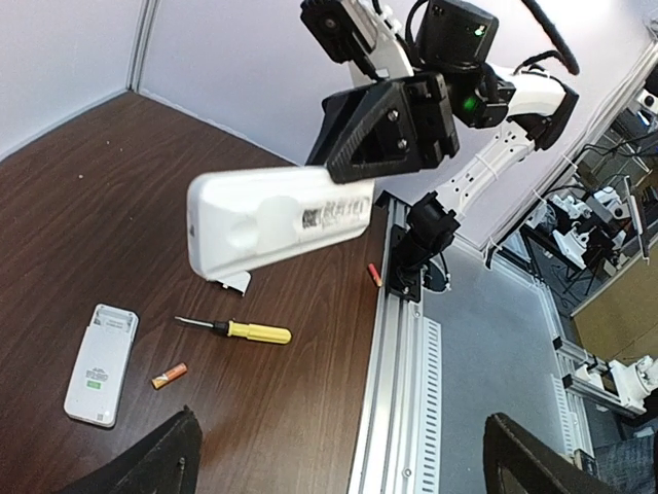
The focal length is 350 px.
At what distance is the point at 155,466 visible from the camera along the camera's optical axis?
6.7 centimetres

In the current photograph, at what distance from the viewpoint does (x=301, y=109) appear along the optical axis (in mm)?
705

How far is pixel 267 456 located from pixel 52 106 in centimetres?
72.2

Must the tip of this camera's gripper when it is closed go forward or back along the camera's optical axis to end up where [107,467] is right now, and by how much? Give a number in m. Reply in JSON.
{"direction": "back", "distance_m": 0.036}

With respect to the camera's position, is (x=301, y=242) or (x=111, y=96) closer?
(x=301, y=242)

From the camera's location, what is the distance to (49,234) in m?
0.362

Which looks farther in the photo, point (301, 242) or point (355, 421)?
point (355, 421)

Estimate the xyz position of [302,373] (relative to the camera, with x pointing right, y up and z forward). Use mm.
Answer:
(-45, -146, 418)

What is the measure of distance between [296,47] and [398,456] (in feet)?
2.442

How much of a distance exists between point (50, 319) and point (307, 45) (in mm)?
653

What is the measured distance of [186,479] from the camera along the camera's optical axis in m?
0.081

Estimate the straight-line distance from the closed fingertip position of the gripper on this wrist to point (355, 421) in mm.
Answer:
344

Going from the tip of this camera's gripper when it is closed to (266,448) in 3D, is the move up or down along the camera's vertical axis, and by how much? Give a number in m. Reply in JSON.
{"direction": "down", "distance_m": 0.154}

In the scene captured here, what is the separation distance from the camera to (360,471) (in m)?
0.354

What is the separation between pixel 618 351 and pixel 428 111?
280.8cm

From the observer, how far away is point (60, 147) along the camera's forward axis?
0.464 m

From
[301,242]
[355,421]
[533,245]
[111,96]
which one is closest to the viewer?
[301,242]

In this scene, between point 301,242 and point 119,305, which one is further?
point 119,305

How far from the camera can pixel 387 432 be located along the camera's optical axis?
0.405 m

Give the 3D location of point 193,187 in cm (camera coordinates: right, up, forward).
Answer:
(-6.2, 3.0, 13.8)

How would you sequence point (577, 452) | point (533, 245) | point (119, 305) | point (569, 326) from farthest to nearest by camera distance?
point (569, 326)
point (533, 245)
point (577, 452)
point (119, 305)

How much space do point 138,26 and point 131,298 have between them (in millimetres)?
671

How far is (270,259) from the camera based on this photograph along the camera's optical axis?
174mm

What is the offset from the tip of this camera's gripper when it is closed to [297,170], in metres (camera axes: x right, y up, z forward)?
(-0.023, 0.099, 0.085)

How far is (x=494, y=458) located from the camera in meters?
0.082

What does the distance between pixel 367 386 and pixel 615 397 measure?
0.754 metres

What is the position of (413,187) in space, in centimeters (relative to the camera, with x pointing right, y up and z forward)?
(18.0, 16.7, 80.6)
